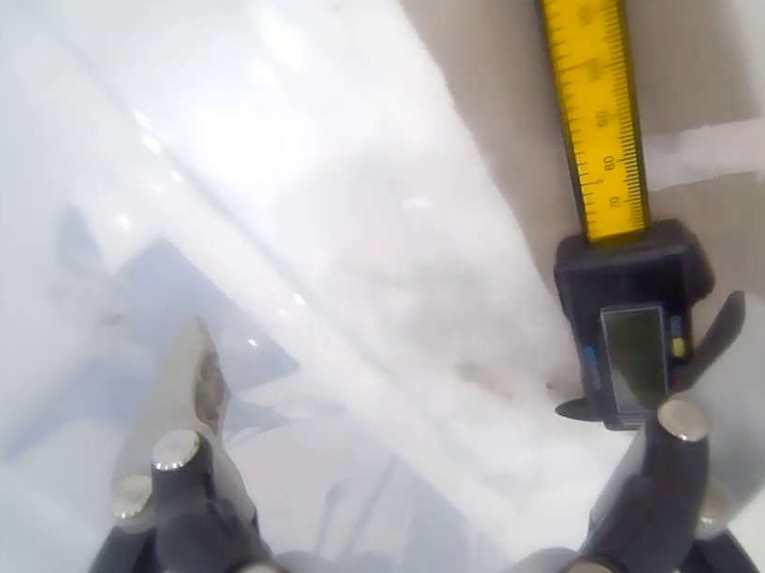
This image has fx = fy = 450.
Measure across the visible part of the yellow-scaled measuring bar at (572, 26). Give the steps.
Physical size ≈ 1.5 cm
Opposite edges: (544, 32), (624, 15)
Size in the image = √((624 - 544)² + (32 - 15)²) = 82 px
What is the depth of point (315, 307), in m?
0.164
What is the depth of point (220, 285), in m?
0.171
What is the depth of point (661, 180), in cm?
10.4
